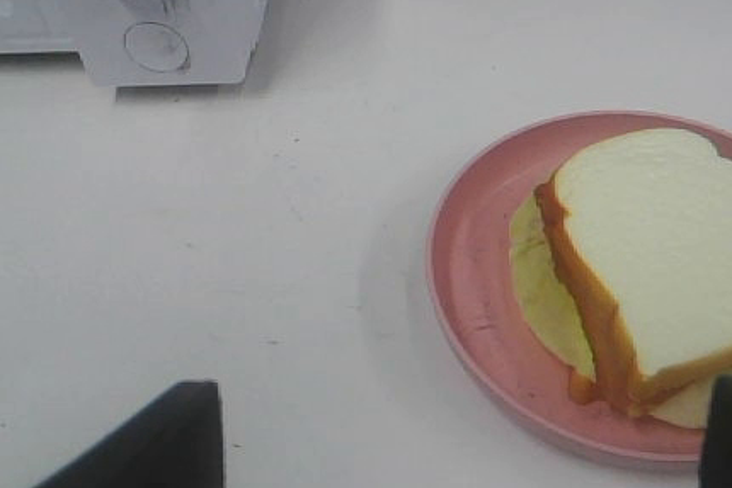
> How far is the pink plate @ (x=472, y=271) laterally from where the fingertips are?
1.2 cm to the right.
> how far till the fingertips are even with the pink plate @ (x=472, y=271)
30.2 cm.
